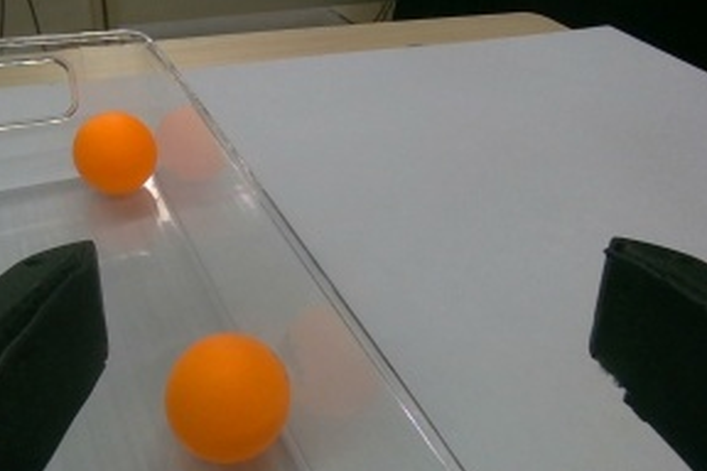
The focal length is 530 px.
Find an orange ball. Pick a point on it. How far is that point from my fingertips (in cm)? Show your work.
Where the fingertips would meet: pixel (340, 263), depth ≈ 11.4 cm
Orange ball: pixel (227, 393), depth ≈ 15.9 cm
Ahead = object depth - fingertip depth = 15.9 - 11.4 = 4.5 cm
Right of the fingertips ≈ -3.0 cm
Down from the fingertips ≈ 4.2 cm
Straight-line distance = sqrt(ahead^2 + right^2 + down^2) = sqrt(4.5^2 + (-3.0)^2 + 4.2^2) = 6.8 cm
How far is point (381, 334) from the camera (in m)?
0.23
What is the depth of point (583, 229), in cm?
31.3
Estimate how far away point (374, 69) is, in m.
0.44
